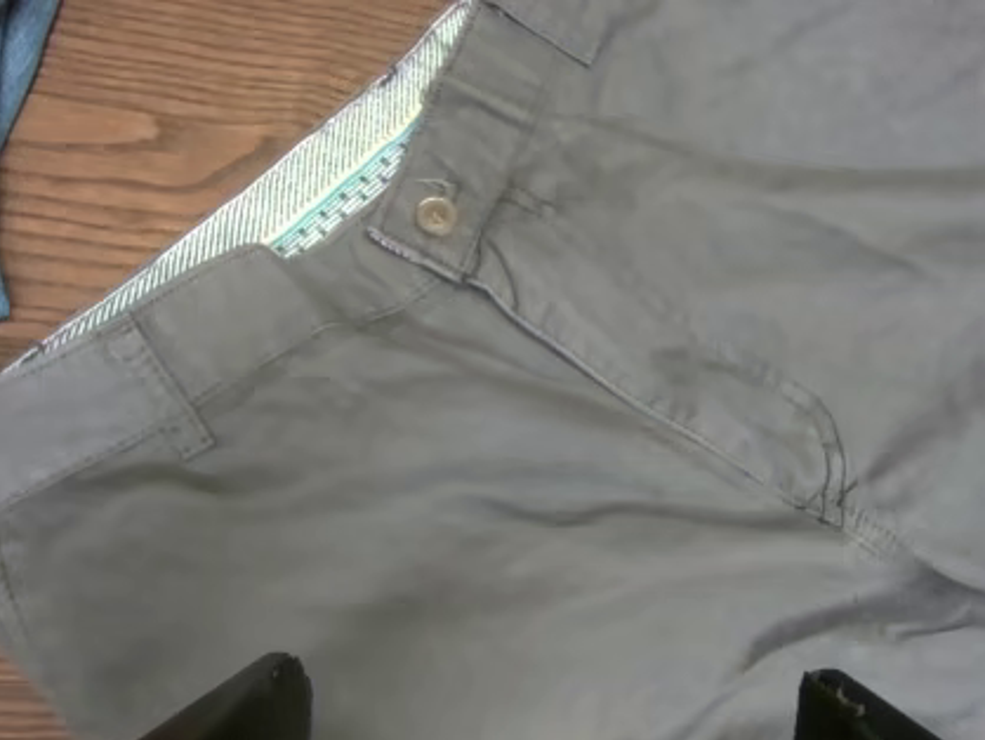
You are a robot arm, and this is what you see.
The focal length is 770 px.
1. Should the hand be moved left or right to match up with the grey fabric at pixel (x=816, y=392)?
right
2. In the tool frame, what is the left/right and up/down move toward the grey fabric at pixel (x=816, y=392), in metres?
right 0.107, down 0.054
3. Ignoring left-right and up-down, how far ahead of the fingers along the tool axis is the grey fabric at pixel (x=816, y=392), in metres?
0.219
